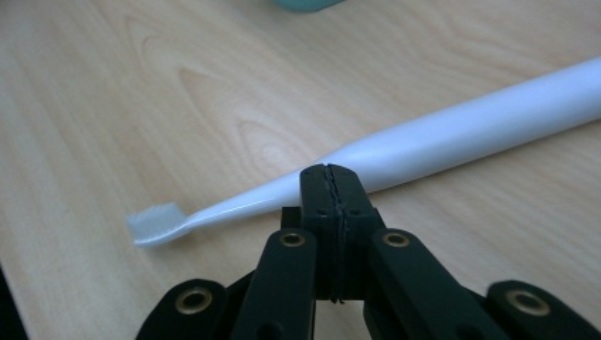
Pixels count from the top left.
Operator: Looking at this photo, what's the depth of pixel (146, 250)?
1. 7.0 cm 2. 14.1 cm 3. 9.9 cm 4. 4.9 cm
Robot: 2.
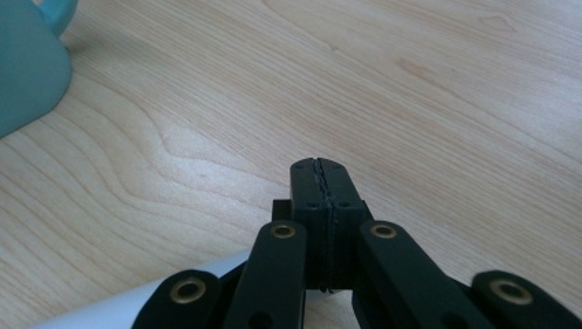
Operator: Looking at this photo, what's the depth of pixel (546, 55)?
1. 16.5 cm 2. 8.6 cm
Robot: 1.
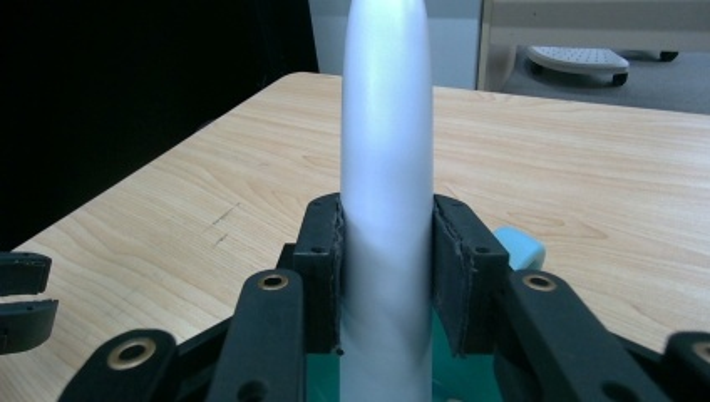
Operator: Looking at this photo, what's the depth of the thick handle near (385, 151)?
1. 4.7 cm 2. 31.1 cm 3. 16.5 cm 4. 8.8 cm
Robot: 4.
